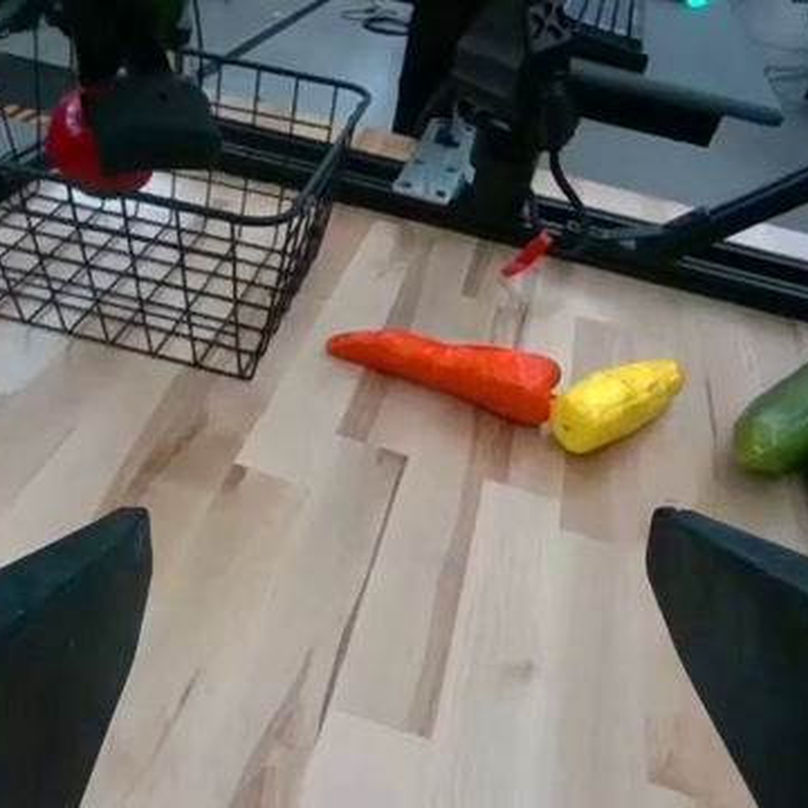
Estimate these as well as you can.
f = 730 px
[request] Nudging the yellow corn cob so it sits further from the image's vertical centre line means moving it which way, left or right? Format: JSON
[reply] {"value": "right"}
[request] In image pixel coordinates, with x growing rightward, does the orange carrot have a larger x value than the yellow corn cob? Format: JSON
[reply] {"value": "no"}
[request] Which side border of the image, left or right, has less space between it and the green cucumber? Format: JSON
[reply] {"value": "right"}
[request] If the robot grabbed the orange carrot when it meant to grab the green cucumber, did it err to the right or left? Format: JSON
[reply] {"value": "left"}
